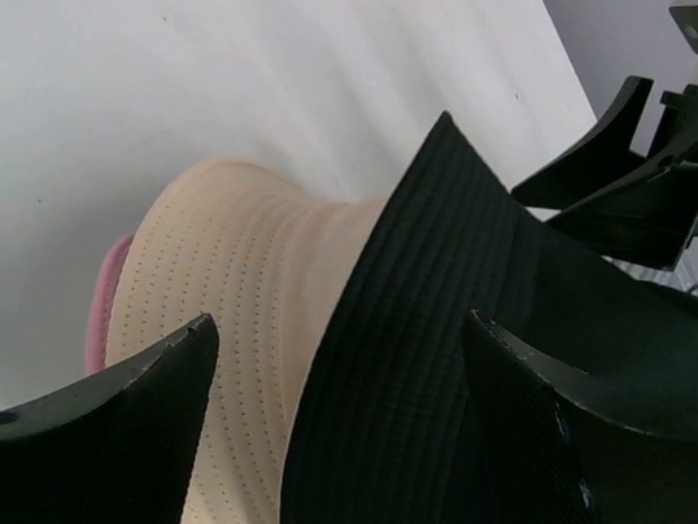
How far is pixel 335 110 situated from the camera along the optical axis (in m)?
0.444

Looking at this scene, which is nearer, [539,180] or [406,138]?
[539,180]

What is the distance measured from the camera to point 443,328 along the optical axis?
17.6cm

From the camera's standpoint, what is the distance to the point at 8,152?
29.6 cm

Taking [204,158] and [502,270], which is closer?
[502,270]

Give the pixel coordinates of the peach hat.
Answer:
(223, 285)

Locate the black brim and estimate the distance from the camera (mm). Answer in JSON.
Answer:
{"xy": [444, 337], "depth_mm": 176}

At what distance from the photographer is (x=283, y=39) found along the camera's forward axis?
1.394 feet

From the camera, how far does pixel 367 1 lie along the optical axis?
490 mm

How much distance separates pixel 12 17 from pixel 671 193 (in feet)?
1.328

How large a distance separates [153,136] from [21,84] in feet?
0.264

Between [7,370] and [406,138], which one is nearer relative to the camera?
[7,370]

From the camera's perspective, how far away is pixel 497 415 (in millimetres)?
121

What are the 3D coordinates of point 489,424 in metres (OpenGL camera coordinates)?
(0.034, -0.040, -0.127)

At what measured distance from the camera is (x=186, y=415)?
12.2 cm

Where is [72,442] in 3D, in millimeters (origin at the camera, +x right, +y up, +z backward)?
(-39, -25, -71)

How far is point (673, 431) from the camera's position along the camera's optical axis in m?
0.065

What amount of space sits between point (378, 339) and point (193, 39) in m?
0.309

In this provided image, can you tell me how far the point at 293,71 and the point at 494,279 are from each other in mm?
302
